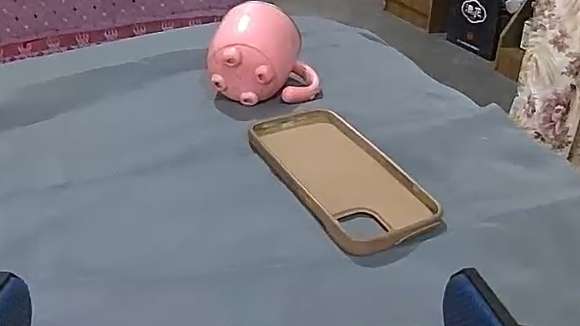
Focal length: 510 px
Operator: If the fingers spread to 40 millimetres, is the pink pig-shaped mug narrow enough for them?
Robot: nope
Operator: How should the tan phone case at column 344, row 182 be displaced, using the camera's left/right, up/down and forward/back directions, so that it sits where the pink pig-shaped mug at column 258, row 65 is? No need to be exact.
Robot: left: 55 millimetres, up: 89 millimetres, forward: 80 millimetres
